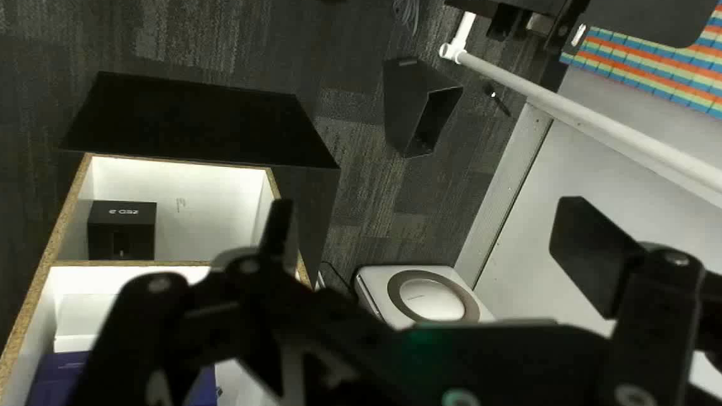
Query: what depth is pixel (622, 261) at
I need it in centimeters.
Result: Pixel (622, 261) sits about 11.7 cm away.
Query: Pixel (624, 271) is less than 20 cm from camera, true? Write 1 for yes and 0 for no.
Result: 1
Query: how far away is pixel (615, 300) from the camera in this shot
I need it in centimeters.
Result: Around 12.3 cm.
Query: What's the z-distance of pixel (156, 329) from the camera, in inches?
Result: Roughly 3.5 in from the viewpoint.
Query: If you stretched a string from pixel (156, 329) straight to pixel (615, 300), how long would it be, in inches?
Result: It's about 4.4 in.
